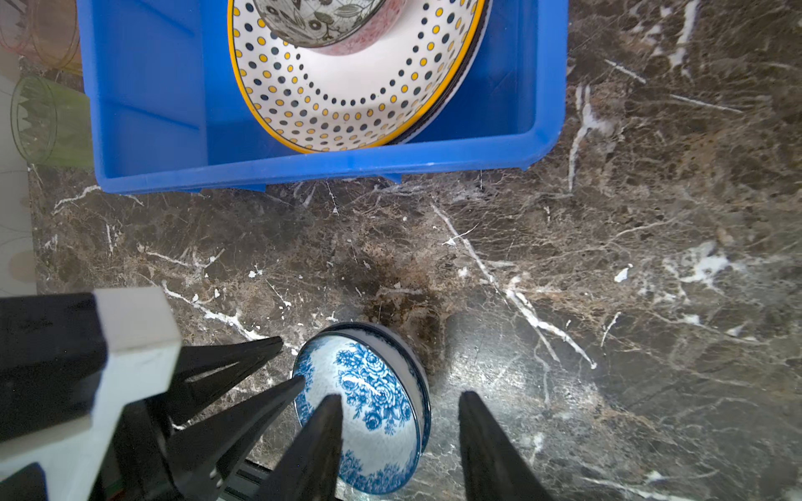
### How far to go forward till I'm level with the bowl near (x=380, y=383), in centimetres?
About 9 cm along the axis.

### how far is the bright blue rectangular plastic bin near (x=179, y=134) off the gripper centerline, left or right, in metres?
0.23 m left or so.

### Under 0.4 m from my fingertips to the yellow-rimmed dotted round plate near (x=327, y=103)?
yes

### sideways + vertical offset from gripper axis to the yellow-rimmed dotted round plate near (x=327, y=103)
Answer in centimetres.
Go 6 cm left and 8 cm up.

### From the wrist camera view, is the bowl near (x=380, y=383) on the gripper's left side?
yes

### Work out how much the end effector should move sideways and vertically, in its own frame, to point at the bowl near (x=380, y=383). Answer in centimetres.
Move 1 cm left and 10 cm down.

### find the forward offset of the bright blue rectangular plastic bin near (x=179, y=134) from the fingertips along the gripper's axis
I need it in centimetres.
26 cm forward.

